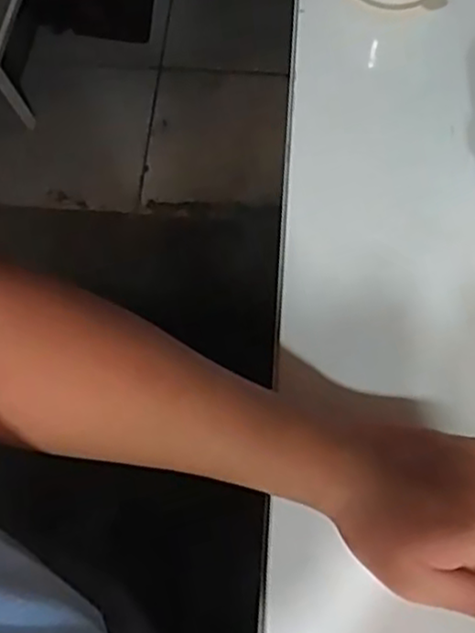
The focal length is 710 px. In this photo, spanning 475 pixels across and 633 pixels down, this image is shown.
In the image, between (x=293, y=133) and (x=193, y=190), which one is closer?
(x=293, y=133)

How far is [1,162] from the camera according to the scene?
1.729m

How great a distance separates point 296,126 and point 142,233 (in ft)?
3.522

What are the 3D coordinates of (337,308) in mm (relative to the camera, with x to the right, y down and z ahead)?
(67, -5, 471)

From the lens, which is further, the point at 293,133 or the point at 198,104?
the point at 198,104

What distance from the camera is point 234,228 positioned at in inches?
60.48

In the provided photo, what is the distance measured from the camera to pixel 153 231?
1553 millimetres

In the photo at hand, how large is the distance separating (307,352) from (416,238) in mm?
119

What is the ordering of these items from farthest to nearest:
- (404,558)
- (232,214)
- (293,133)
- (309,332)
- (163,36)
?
(163,36) > (232,214) > (293,133) > (309,332) > (404,558)

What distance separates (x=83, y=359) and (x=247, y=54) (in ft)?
4.734

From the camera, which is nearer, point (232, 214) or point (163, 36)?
point (232, 214)

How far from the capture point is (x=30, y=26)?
1.662 metres

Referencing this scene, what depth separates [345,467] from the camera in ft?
1.249

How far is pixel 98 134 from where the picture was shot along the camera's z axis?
171.5 cm

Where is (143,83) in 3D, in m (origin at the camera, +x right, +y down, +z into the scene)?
(-0.232, -0.571, 1.706)

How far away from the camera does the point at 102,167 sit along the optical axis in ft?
5.660

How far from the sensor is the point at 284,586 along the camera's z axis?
0.397 m

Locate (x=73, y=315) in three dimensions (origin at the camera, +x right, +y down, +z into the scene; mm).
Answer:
(-75, -1, 334)

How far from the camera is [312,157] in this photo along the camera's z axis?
1.657ft

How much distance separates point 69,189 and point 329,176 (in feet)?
4.357

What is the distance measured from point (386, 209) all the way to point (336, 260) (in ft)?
0.191

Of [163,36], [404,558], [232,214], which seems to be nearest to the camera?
[404,558]

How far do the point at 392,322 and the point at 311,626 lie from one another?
0.189 meters
